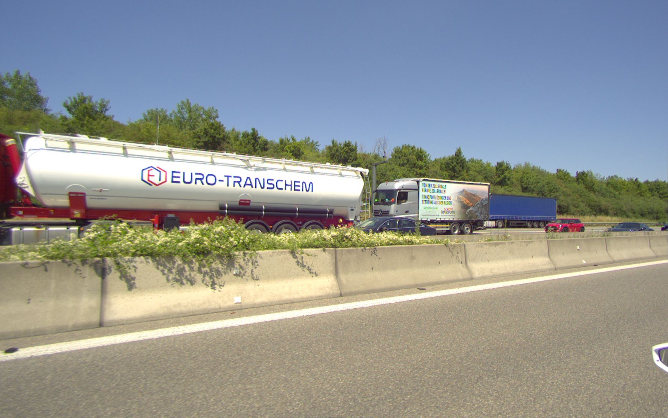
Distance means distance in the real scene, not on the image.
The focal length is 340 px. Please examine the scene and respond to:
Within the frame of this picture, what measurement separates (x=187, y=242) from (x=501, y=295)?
549cm

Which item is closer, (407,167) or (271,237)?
(271,237)

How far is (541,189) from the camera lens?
224ft

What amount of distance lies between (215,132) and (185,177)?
29.0 metres

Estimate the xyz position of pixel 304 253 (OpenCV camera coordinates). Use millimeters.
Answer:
(-552, 689, 5941)

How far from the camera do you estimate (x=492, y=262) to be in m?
8.48

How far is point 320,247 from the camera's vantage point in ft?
20.2

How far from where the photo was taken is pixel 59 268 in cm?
421

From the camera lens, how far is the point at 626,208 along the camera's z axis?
258ft

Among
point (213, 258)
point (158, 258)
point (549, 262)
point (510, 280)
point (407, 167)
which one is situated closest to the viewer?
point (158, 258)

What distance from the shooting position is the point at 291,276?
5763mm

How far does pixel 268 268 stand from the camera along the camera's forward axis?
18.4ft

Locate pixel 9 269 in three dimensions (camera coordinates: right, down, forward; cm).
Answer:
(-380, 65, 398)

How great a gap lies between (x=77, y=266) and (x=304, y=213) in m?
10.9

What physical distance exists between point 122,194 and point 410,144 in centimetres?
4883

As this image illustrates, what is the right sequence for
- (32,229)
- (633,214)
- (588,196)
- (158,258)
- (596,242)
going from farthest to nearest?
(633,214), (588,196), (596,242), (32,229), (158,258)

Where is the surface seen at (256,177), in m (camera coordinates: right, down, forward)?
(-3.27, -1.35, 14.00)

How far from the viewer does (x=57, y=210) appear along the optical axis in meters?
11.3

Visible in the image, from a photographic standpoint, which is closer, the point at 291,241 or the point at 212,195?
the point at 291,241

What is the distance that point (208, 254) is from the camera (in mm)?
5071

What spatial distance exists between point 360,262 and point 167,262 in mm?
3314

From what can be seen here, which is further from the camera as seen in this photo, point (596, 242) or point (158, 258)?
point (596, 242)

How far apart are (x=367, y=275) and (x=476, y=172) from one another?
58.8 metres
